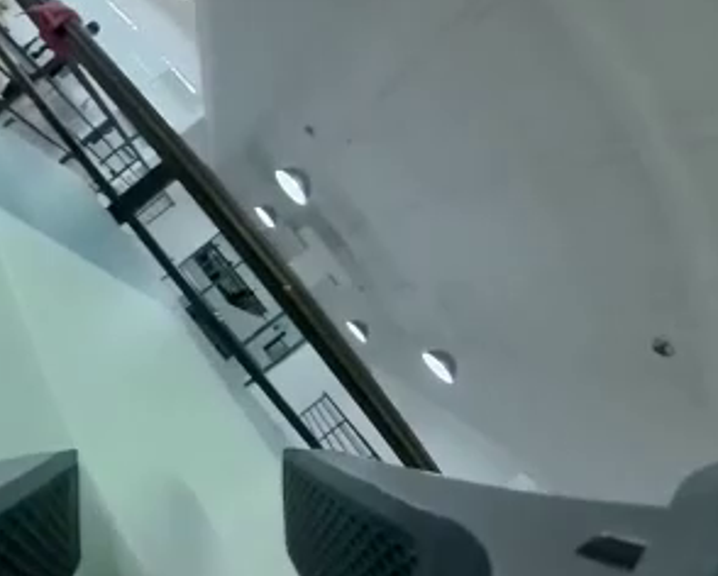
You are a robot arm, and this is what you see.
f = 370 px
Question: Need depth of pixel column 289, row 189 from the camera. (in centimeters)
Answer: The depth is 454.5 cm.

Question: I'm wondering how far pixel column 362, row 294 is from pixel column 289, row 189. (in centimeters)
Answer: Somewhere around 378.7 cm.

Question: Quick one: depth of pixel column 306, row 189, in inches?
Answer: I'd estimate 177.5 in.

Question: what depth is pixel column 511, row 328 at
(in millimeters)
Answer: I'd estimate 5175 mm.

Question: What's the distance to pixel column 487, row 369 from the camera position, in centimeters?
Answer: Estimated at 611.0 cm.

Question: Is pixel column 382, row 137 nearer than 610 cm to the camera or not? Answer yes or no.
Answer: Yes

